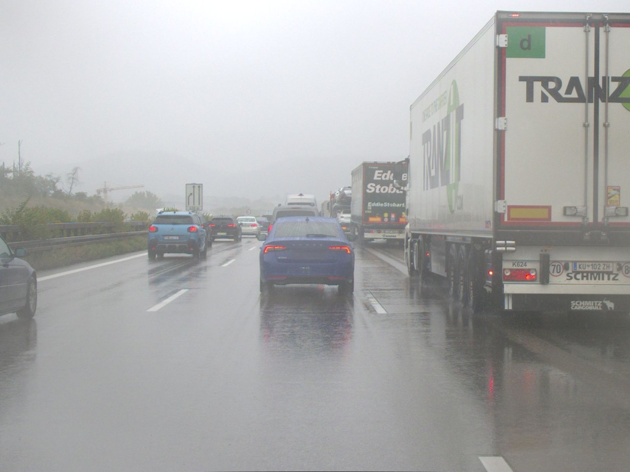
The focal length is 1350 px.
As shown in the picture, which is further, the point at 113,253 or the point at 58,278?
the point at 113,253

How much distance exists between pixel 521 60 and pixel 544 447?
4832mm

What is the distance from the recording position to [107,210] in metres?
48.7

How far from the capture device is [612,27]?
16.8m

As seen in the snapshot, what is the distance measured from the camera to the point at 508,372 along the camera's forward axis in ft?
55.4

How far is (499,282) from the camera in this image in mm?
16941

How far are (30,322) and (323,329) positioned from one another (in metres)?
6.75

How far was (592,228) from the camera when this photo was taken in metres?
16.9

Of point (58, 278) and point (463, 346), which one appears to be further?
point (58, 278)

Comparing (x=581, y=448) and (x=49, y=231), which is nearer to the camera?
(x=581, y=448)

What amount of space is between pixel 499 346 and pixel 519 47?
3732mm

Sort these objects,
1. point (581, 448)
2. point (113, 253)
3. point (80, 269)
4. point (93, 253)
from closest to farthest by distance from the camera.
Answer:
point (581, 448)
point (80, 269)
point (93, 253)
point (113, 253)

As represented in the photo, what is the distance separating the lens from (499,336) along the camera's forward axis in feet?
55.8

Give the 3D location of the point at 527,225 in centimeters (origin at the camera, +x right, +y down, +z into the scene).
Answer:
(266, -13, 1689)

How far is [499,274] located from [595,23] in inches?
132

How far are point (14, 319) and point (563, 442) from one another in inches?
273

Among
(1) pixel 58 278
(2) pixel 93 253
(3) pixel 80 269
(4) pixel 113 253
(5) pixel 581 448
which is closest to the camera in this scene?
(5) pixel 581 448

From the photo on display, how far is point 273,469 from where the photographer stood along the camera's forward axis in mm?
8092

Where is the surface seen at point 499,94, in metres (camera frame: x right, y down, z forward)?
(2.31, -1.76, 16.90)

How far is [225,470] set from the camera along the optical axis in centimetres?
789

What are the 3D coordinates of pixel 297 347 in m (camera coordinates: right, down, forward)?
(-0.32, 1.98, 24.06)

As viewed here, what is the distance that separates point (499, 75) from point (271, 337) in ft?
28.6

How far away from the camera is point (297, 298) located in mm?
24058
